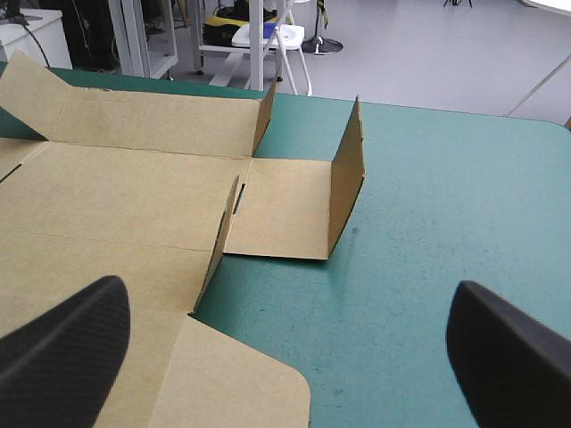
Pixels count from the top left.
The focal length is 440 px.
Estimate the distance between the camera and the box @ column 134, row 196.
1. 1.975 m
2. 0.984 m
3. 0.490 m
3.

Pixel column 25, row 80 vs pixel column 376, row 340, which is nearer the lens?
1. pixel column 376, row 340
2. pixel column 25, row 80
1.

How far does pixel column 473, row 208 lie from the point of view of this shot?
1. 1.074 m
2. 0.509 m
2.

